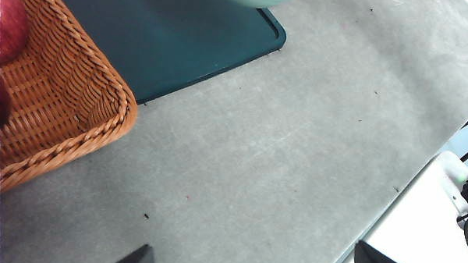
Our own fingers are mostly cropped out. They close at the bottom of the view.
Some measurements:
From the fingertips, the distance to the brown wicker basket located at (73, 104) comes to 278 mm.
